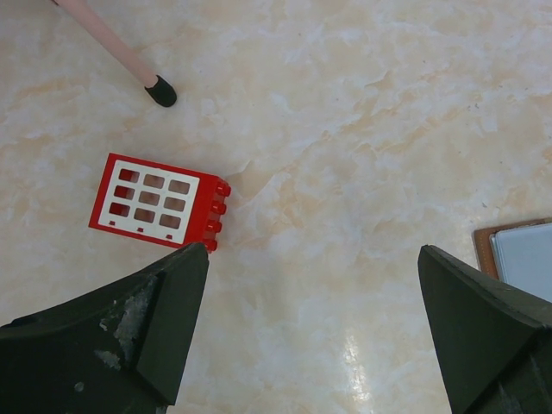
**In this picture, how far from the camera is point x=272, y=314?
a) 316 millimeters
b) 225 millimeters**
a

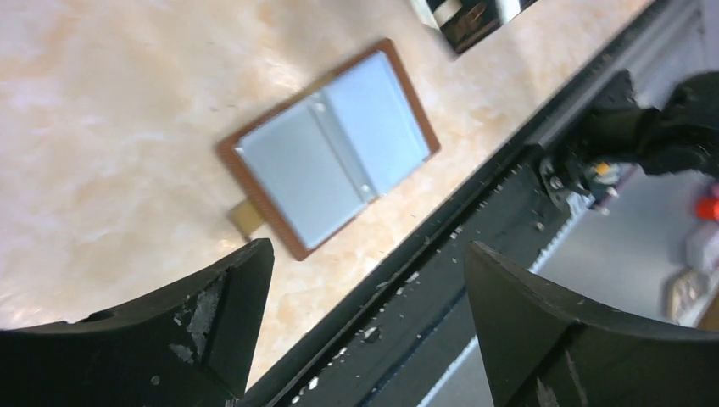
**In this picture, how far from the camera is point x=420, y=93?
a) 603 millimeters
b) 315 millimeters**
b

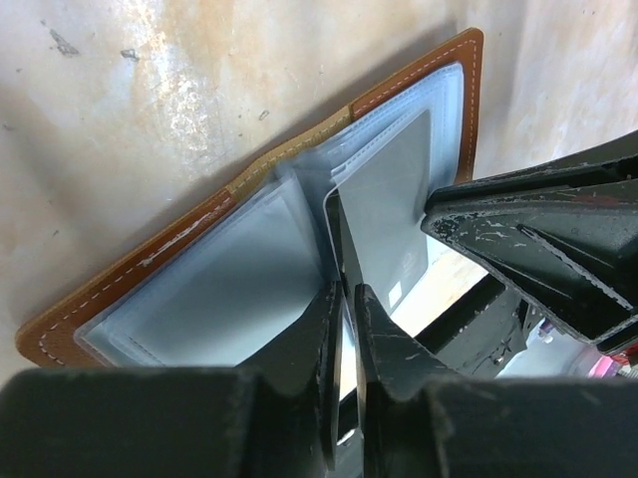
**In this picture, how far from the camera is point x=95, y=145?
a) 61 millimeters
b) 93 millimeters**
b

